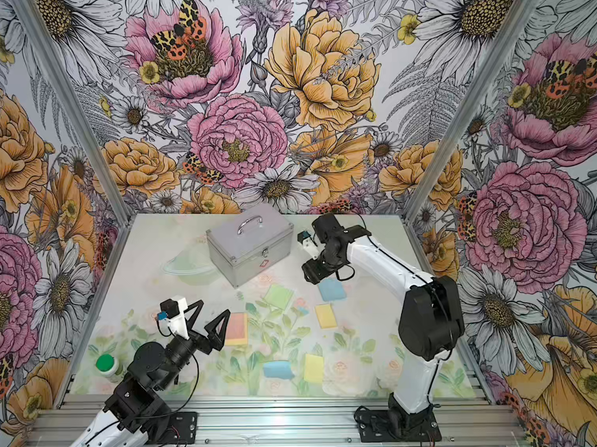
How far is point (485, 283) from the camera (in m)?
0.88
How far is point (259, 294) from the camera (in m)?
1.01
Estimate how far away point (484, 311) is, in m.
0.88
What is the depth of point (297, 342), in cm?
90.4
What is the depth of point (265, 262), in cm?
103.3
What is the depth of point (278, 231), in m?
0.99
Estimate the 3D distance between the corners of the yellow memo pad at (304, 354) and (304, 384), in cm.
8.0
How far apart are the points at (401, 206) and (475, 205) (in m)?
0.35
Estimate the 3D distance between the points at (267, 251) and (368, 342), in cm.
41.4
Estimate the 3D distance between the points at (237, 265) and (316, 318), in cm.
30.6
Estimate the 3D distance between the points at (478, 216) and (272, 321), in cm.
70.0
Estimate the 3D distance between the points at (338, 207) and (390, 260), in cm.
70.3
